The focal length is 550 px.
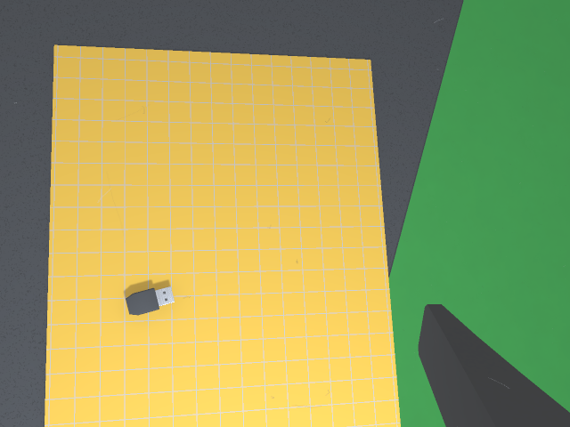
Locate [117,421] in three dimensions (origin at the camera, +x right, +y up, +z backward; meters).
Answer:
(-0.120, -0.148, -0.383)

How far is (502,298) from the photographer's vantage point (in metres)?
1.39

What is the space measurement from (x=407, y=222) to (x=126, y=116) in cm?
103.4

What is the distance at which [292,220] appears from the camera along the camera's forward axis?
440 mm

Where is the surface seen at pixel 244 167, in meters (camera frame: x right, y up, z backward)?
(-0.033, 0.037, -0.439)

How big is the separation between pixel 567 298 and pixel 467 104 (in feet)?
1.82

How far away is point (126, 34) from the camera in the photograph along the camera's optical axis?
436 mm

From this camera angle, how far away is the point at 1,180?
39.3cm

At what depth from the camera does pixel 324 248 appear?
0.44m

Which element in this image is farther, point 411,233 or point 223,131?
point 411,233

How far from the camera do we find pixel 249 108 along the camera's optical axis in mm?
449

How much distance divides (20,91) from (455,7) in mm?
388

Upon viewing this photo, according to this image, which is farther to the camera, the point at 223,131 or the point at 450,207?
the point at 450,207

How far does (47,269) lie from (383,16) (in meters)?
0.36

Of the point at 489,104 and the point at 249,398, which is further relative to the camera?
the point at 489,104

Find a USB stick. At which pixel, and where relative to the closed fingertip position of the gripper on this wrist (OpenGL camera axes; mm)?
(149, 301), offset (-82, -40, -275)

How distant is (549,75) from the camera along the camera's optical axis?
60.62 inches

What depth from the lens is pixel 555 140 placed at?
59.30 inches
